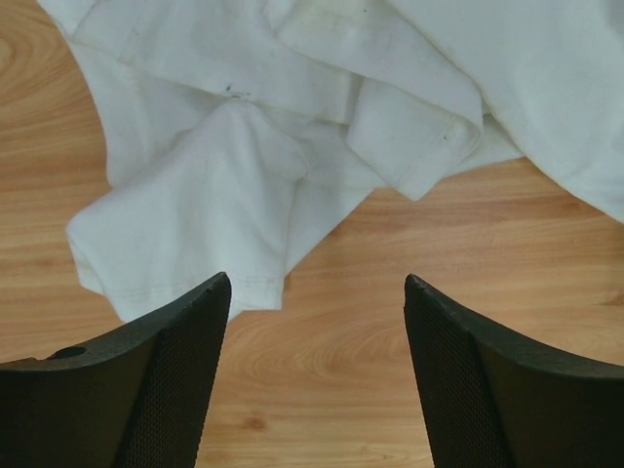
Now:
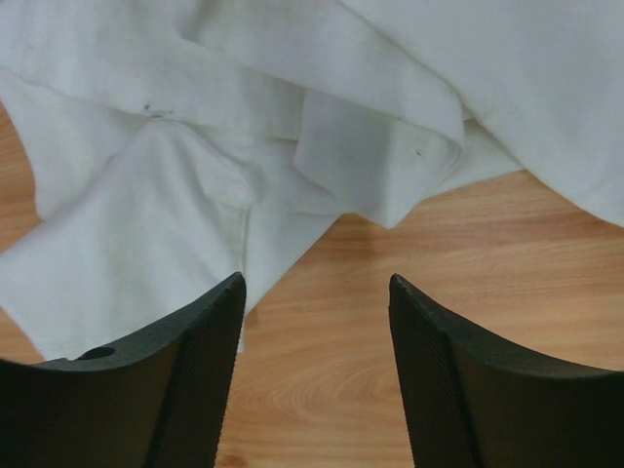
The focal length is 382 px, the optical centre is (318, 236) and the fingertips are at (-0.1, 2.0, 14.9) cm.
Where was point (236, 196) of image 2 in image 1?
[292, 169]
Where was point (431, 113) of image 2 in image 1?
[461, 104]
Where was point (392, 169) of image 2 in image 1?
[424, 150]
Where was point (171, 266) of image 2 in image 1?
[228, 228]
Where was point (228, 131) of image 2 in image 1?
[290, 113]
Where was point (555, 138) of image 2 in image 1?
[548, 133]
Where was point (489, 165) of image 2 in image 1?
[496, 152]
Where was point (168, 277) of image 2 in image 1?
[224, 238]
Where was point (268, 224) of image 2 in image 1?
[315, 195]
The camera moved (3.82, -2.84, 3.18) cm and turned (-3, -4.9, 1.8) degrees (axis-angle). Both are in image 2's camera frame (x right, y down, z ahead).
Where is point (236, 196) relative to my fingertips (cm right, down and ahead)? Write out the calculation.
In image 1: (292, 169)
Lens distortion: small
With the camera's turn undone = (292, 169) rotated by (3, 4.9, -1.8) degrees = (322, 149)
Shift in x = 322 - 236 = 86 px
Pixels from centre = 322 - 318 = 4 px
Depth = (focal length * move right - pixels from centre * move ahead) / shift = (382 * 3.82 - 4 * 3.18) / 86 = (1459.24 - 12.72) / 86 = 1446.52 / 86 = 16.8 cm
Right of the camera = (x - centre x) * depth / focal length = (236 - 318) * 16.8 / 382 = -3.6 cm
Down from the camera = (y - centre y) * depth / focal length = (196 - 236) * 16.8 / 382 = -1.8 cm
From the fingertips = (right, down, depth) - fingertips = (-3.6, -1.8, 16.8) - (-0.1, 2.0, 14.9) = (-3.5, -3.8, 1.9) cm
Between the fingers? no
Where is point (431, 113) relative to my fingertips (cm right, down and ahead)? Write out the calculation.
In image 1: (461, 104)
Lens distortion: small
With the camera's turn undone = (461, 104) rotated by (3, 4.9, -1.8) degrees = (498, 71)
Shift in x = 498 - 431 = 67 px
Pixels from centre = 498 - 318 = 180 px
Depth = (focal length * move right - pixels from centre * move ahead) / shift = (382 * 3.82 - 180 * 3.18) / 67 = (1459.24 - 572.4) / 67 = 886.84 / 67 = 13.2 cm
Right of the camera = (x - centre x) * depth / focal length = (431 - 318) * 13.2 / 382 = 3.9 cm
Down from the camera = (y - centre y) * depth / focal length = (113 - 236) * 13.2 / 382 = -4.3 cm
From the fingertips = (right, down, depth) - fingertips = (3.9, -4.3, 13.2) - (-0.1, 2.0, 14.9) = (4.0, -6.3, -1.7) cm
Between the fingers? no
